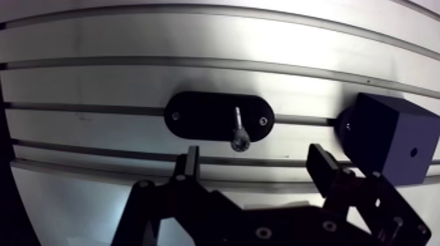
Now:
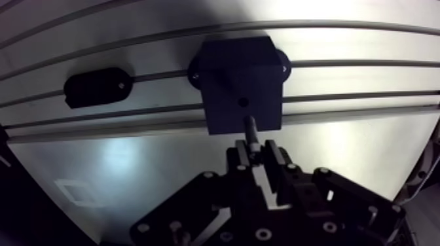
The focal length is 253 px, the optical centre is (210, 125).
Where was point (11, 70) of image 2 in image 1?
[73, 54]
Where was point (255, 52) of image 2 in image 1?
[415, 108]
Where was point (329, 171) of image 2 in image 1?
on the gripper
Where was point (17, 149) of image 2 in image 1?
[21, 177]
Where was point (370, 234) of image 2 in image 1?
on the gripper
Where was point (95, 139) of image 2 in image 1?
hidden
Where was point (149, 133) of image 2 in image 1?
[263, 192]
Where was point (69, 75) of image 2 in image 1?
[178, 90]
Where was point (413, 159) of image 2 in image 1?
out of view
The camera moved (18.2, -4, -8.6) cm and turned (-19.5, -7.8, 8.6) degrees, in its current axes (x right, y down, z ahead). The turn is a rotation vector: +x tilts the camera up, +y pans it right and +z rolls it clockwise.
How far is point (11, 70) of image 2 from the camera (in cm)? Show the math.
Match in image 1: (73, 54)
Lens distortion: too large to triangulate
Estimated depth ~ 29.0 cm
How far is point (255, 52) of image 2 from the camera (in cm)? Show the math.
Match in image 1: (415, 108)
Lens distortion: too large to triangulate
Estimated depth ~ 22.7 cm
